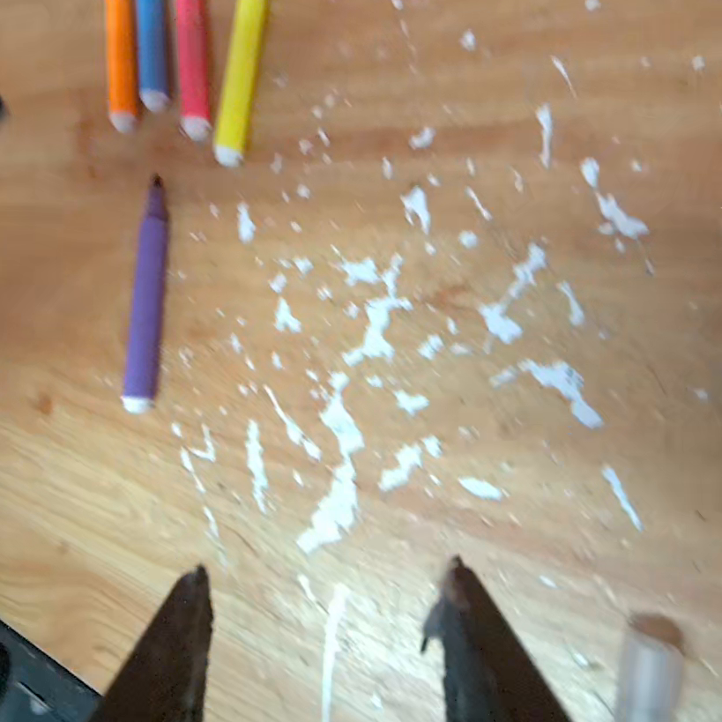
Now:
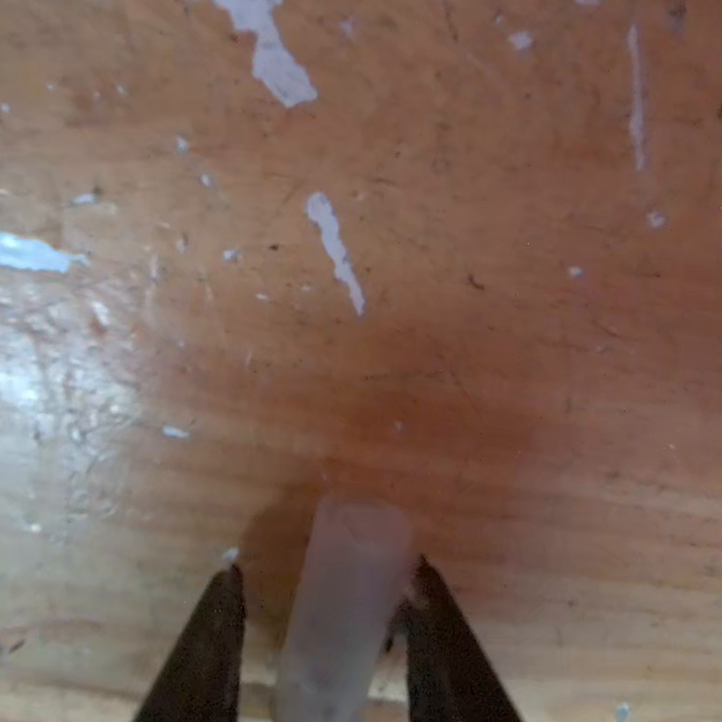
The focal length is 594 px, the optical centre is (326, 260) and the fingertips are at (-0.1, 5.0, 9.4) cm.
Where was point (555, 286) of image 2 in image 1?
out of view
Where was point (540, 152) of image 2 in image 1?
out of view
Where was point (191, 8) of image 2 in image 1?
[544, 389]
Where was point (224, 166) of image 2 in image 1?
[563, 453]
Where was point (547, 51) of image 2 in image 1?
[718, 398]
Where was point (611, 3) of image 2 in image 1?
out of view
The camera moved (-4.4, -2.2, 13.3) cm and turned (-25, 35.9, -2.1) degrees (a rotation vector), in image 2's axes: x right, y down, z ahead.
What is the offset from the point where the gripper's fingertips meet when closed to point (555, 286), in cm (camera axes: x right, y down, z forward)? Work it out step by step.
In image 1: out of view, so can't triangulate
Depth ≈ 9.6 cm
Right of the camera = (x − centre x) × depth / focal length = (555 − 326) × 9.6 / 594 = 3.7 cm
Down from the camera = (y − centre y) × depth / focal length = (286 − 260) × 9.6 / 594 = 0.4 cm
From the fingertips = (right, down, depth) − fingertips = (3.7, 0.4, 9.6) − (-0.1, 5.0, 9.4) = (3.8, -4.6, 0.2) cm
Would the fingertips close on that exact spot? no
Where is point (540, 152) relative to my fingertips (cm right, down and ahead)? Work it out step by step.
In image 1: out of view, so can't triangulate
Depth ≈ 9.2 cm
Right of the camera = (x − centre x) × depth / focal length = (540 − 326) × 9.2 / 594 = 3.3 cm
Down from the camera = (y − centre y) × depth / focal length = (152 − 260) × 9.2 / 594 = -1.7 cm
From the fingertips = (right, down, depth) − fingertips = (3.3, -1.7, 9.2) − (-0.1, 5.0, 9.4) = (3.4, -6.7, -0.2) cm
Would the fingertips close on that exact spot? no
